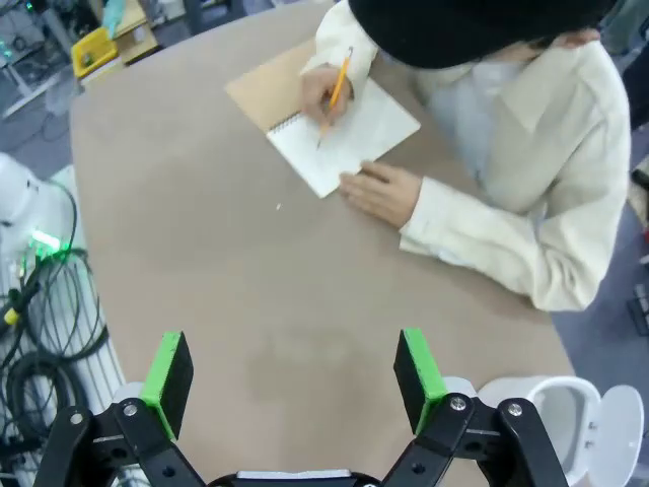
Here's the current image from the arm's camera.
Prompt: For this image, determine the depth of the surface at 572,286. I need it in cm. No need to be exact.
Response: 43 centimetres or so.

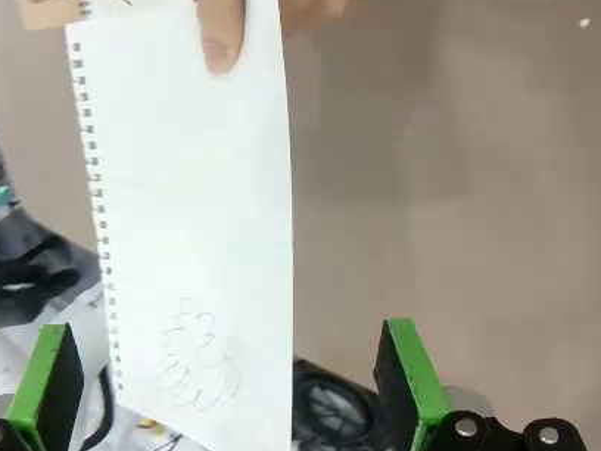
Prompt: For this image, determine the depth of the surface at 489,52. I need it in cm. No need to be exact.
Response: 28 centimetres or so.

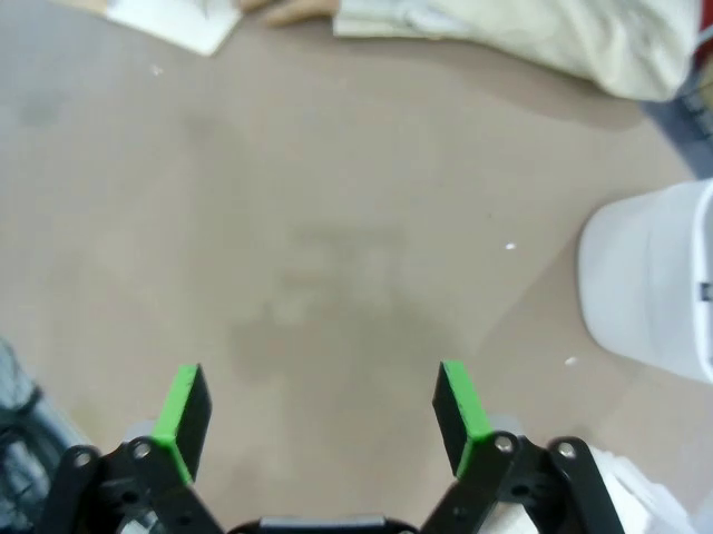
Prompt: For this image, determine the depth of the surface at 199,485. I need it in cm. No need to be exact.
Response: 30 centimetres or so.

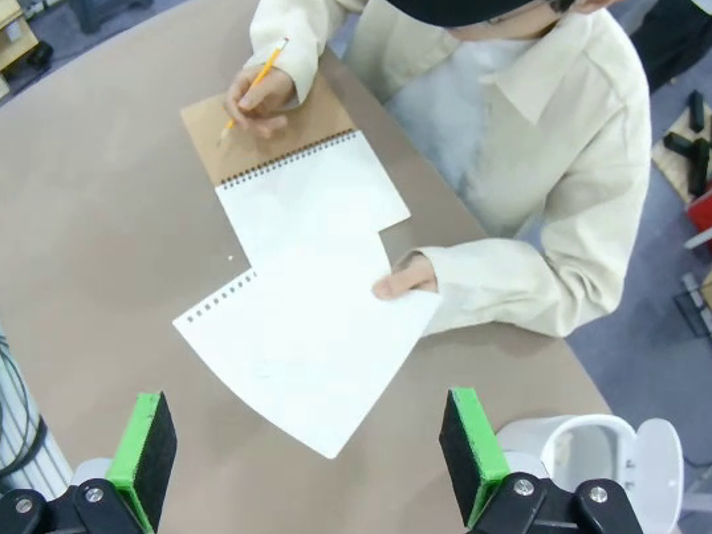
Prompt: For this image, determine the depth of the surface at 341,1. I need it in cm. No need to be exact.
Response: 64 centimetres or so.

